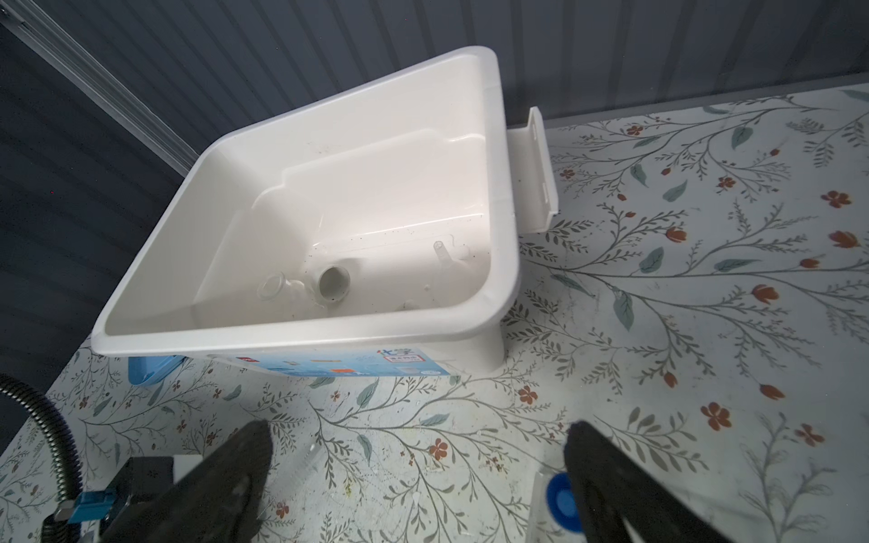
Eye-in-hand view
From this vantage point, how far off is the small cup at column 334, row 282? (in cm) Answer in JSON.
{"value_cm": 37.8}

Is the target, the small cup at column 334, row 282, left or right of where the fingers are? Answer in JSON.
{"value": "left"}

